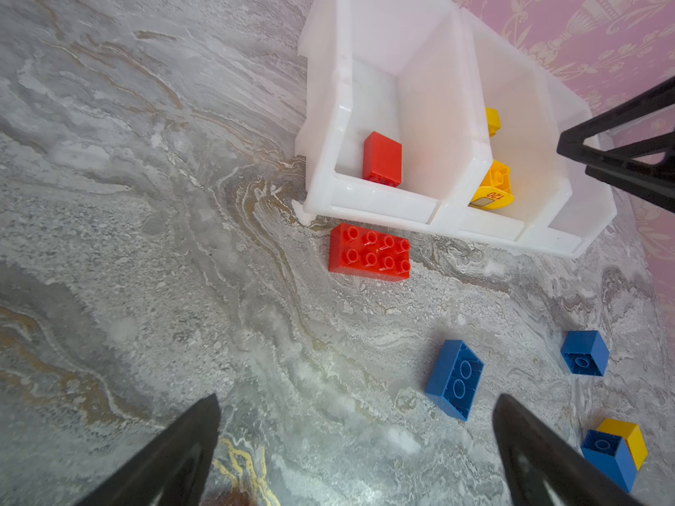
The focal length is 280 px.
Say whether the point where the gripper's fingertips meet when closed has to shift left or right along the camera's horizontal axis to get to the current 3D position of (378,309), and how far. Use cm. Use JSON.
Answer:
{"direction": "right", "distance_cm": 2.8}

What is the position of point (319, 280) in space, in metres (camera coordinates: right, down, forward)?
(-0.012, 0.019, 0.214)

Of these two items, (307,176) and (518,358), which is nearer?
(307,176)

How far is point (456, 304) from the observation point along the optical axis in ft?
0.89

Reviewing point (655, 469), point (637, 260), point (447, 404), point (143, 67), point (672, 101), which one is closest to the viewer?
point (672, 101)

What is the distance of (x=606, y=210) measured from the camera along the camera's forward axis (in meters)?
0.31

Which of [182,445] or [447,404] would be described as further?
[447,404]

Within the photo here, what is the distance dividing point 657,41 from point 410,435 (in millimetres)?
745

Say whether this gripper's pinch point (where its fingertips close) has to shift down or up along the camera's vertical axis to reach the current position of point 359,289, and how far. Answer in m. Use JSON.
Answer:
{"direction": "up", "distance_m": 0.023}

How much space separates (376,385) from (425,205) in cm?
13.4

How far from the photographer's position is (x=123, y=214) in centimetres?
16.9

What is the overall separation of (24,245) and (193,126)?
0.10 metres

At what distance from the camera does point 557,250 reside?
1.034ft

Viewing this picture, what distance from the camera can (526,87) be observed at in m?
0.29

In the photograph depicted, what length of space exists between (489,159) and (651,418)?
507 mm

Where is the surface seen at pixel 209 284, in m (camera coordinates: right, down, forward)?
(-0.077, 0.018, 0.181)

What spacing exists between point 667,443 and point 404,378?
1.697ft

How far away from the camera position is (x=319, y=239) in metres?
0.22

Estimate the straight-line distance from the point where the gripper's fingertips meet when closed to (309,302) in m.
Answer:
0.12

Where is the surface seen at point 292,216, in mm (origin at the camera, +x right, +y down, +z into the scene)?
(-32, -26, 215)

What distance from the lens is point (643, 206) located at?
1.902 ft

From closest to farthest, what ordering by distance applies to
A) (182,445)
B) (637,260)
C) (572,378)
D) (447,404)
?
(182,445)
(447,404)
(572,378)
(637,260)

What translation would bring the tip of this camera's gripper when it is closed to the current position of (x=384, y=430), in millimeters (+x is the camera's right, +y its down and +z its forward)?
(30, 74, 116)

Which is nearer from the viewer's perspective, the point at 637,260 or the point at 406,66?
the point at 406,66

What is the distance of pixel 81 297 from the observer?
6.07 inches

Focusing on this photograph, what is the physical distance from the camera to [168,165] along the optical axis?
0.18m

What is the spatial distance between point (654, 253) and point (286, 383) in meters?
0.80
